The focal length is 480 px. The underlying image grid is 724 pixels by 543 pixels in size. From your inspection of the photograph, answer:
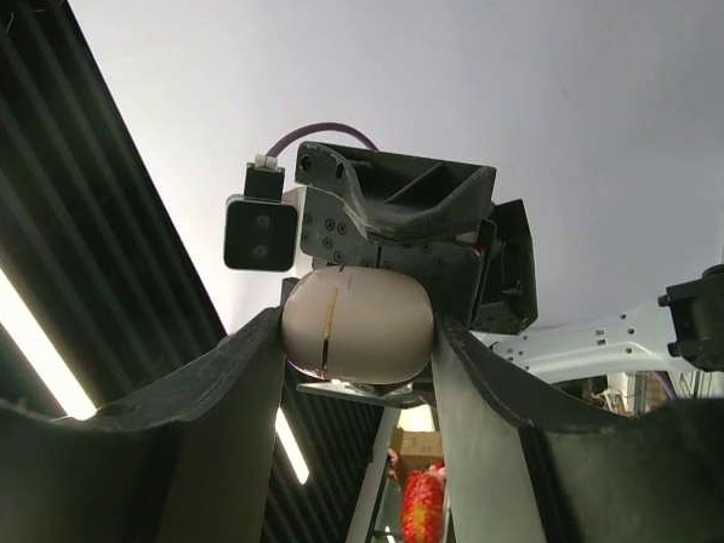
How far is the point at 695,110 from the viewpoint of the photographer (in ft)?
1.94

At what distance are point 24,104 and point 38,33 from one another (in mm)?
286

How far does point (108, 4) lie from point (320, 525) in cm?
362.1

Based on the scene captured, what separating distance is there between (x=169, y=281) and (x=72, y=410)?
76.9cm

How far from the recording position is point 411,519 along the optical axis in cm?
363.4

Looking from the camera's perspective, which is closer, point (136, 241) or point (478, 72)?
point (478, 72)

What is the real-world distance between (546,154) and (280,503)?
3.08m

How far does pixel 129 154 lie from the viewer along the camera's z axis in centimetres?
213.6

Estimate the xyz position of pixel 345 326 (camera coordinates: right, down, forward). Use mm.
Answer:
(-5, 15, 128)

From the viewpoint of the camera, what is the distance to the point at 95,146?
2.00 meters

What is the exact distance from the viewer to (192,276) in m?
2.42

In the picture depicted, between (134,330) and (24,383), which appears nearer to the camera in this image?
(24,383)

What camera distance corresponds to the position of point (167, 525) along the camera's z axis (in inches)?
2.64

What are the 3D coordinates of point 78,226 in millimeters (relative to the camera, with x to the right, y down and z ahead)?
(-1170, -188, 1951)

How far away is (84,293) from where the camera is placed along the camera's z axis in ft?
6.37

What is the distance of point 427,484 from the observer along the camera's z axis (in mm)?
3738

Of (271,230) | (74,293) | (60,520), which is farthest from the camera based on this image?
(74,293)

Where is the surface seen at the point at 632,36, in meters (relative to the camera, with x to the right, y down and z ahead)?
(0.331, -0.287, 0.566)

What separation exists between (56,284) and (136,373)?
547mm

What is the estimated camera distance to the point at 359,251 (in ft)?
0.80

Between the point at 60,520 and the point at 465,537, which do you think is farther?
the point at 465,537

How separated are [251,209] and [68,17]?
2239 millimetres

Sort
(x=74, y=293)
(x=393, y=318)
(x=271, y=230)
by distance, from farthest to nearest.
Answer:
(x=74, y=293) > (x=271, y=230) > (x=393, y=318)
